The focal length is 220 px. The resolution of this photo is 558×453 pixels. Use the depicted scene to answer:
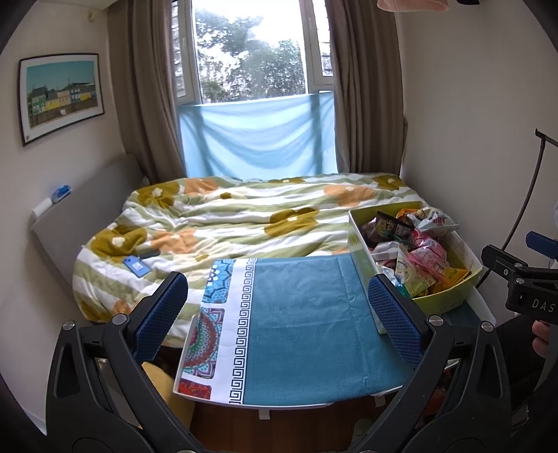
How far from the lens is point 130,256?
81.4 cm

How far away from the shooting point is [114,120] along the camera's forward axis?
1.256m

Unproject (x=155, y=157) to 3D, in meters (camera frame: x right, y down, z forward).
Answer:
(-0.945, -0.430, 1.405)

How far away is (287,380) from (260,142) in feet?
5.069

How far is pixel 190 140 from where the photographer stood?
5.066 feet

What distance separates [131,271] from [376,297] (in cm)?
96.8

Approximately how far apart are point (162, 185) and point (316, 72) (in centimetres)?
141.6

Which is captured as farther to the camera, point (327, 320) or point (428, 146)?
point (428, 146)

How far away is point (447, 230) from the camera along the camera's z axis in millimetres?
381

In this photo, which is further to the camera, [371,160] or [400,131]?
[371,160]

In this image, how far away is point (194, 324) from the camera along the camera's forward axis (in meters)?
0.416

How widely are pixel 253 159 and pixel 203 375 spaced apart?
151.4 centimetres

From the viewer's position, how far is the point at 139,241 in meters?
0.888

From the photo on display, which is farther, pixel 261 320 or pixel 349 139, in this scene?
pixel 349 139

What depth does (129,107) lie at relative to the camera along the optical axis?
126.8 cm

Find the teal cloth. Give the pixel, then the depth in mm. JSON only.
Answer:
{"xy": [307, 334], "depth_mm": 393}

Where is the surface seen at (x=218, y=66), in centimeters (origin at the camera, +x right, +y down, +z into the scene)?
(-49.5, -119.8, 138.9)

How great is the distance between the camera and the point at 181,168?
4.882 ft
